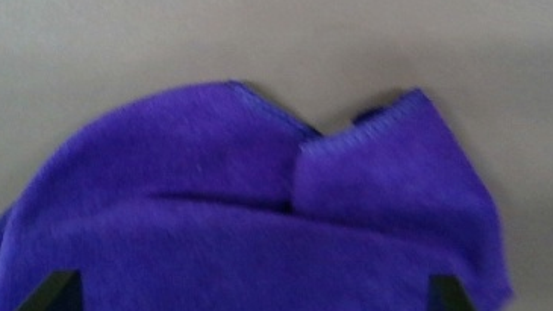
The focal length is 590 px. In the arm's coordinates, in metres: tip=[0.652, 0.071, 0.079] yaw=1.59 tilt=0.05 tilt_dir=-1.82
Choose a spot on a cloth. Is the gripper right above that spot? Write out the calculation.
Cloth: pixel (256, 252)
Where the gripper would land: (276, 214)
Offset right in the image: about -0.007 m
Offset up in the image: about -0.013 m
Image right, in the arm's axes = (cos(yaw), sin(yaw)) = (cos(1.59), sin(1.59)) = (-0.019, 1.000)
Image up, in the arm's axes = (-sin(yaw), cos(yaw)) = (-1.000, -0.019)
Move = offset right * image right + offset up * image up = -0.007 * (-0.019, 1.000) + (-0.013) * (-1.000, -0.019) = (0.013, -0.007) m
New position = tip + move = (0.652, 0.071) + (0.013, -0.007) = (0.665, 0.064) m
Distance to move = sqrt(0.013^2 + (-0.007)^2) = 0.015 m
Lined up (within 0.02 m)? 0.015 < 0.02, so yes
